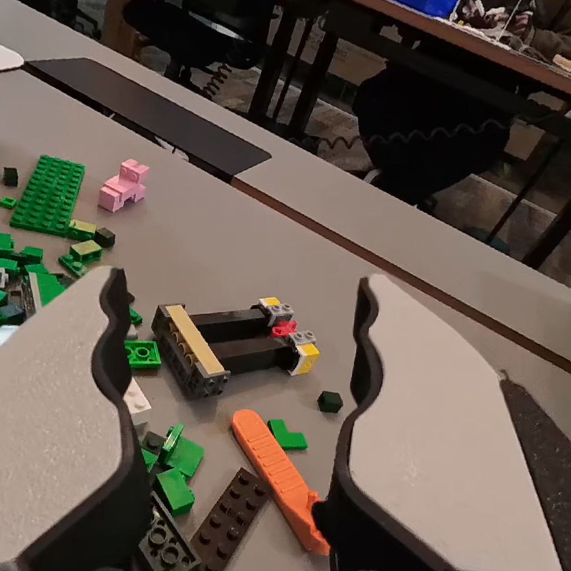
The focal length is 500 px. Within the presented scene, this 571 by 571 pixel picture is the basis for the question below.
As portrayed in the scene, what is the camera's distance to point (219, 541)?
0.600ft

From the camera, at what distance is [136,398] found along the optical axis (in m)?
0.21

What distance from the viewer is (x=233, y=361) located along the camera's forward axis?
0.25m

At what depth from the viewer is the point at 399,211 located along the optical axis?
54.9cm

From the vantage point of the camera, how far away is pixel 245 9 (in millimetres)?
1731

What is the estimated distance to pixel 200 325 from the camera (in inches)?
10.07

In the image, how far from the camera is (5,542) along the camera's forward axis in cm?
5.8
